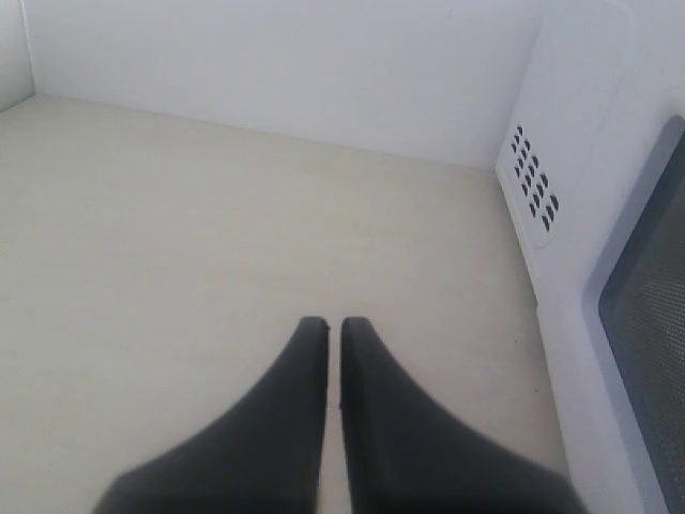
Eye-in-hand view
Give me the range from the camera to the spot at pixel 169,18. 0.630 meters
Compare the depth of the spot at pixel 561,156 and the spot at pixel 50,111. Which is farther? The spot at pixel 50,111
Estimate the real-world distance between the spot at pixel 50,111 and the spot at pixel 428,100. 0.472 meters
What depth does the camera see the spot at pixel 623,257 at? 0.315 meters
Looking at this photo, what's the depth of the spot at pixel 428,100? 0.637 meters
